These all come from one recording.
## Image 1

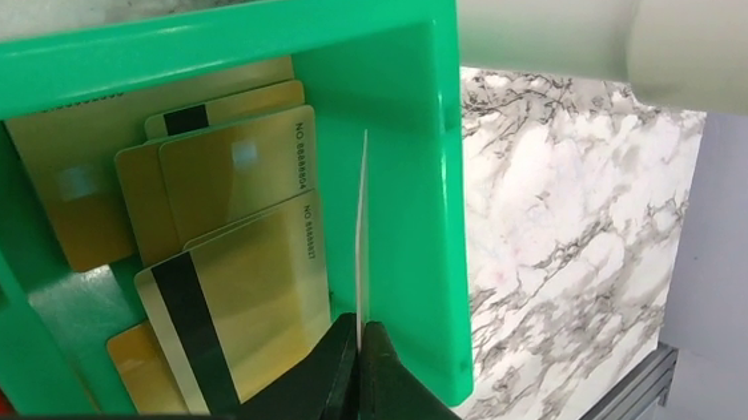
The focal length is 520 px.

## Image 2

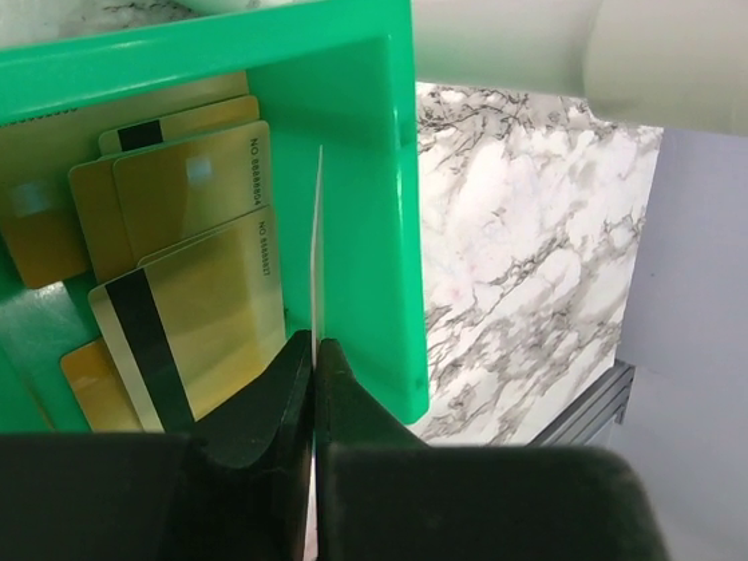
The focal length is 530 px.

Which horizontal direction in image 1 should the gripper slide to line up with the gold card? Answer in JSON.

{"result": "left"}

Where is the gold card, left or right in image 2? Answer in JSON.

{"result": "left"}

